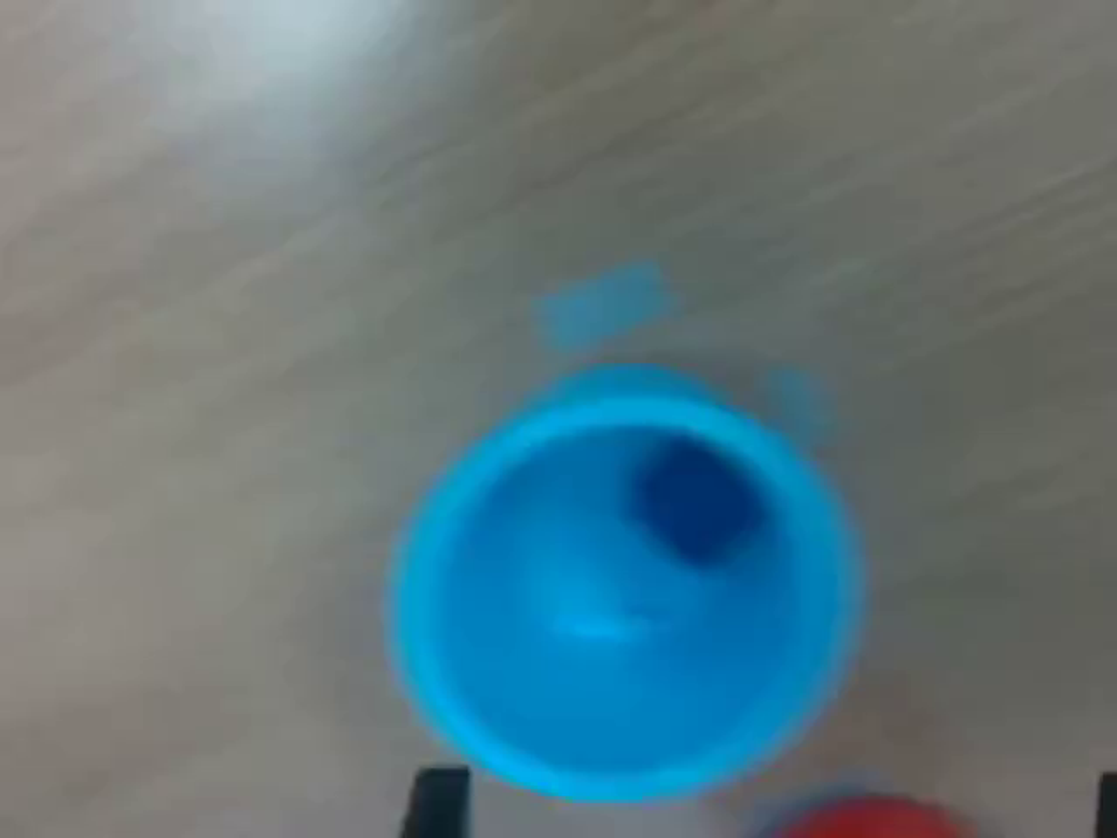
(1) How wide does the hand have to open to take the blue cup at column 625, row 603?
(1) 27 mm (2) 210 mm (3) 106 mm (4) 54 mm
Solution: (3) 106 mm
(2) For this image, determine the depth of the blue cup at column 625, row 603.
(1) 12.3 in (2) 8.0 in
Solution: (1) 12.3 in
